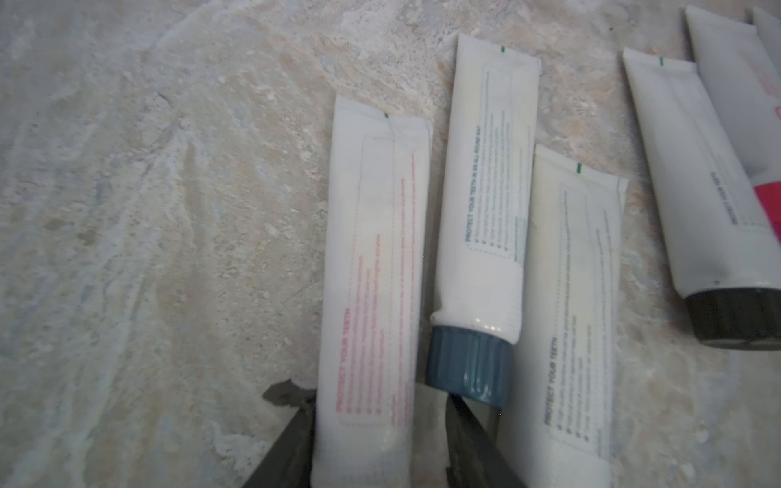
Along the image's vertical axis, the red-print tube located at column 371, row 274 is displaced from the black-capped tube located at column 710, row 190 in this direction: down.
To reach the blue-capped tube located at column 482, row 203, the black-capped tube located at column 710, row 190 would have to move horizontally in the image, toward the left.
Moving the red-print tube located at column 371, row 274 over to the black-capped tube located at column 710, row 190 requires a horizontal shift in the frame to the right.
